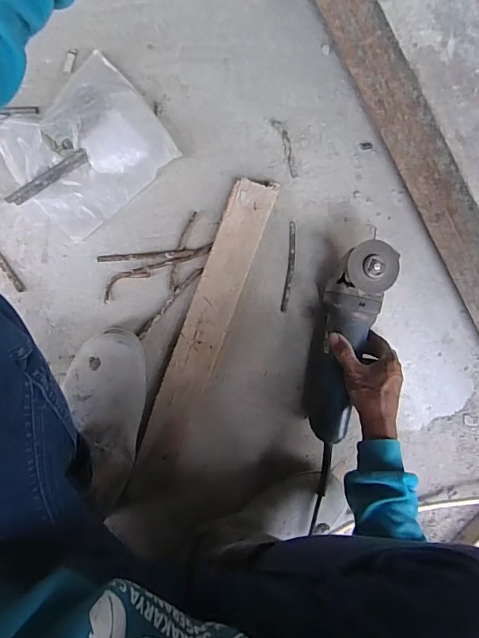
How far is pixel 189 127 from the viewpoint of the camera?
2.022 ft

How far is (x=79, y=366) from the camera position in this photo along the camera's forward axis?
22.09 inches

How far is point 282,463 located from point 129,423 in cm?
22.8

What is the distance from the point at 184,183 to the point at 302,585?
0.494m

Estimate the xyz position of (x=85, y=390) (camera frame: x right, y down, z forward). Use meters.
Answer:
(-0.194, 0.090, 0.554)

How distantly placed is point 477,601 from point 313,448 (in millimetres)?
419

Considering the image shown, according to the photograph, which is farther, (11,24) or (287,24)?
(287,24)

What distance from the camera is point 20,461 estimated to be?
9.80 inches

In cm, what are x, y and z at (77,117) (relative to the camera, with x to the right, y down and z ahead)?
(-21.1, -26.2, 56.9)

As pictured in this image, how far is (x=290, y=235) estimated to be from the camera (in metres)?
0.642

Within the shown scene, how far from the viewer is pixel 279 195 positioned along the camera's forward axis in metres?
0.639

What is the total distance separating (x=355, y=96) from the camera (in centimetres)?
64.8

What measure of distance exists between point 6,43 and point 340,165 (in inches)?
20.04

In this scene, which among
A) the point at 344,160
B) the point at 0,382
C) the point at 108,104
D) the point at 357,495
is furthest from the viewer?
the point at 344,160

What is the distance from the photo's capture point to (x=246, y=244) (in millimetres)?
622

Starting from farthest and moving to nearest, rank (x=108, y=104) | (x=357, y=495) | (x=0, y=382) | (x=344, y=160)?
1. (x=344, y=160)
2. (x=108, y=104)
3. (x=357, y=495)
4. (x=0, y=382)

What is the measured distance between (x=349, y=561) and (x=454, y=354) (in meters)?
0.475

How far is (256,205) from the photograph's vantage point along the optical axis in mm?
616

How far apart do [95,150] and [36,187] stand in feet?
0.300

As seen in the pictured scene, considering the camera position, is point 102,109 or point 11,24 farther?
point 102,109

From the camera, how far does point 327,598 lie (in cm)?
29.1

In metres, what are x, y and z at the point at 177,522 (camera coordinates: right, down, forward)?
(-0.082, 0.269, 0.585)

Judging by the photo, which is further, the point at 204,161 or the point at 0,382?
the point at 204,161
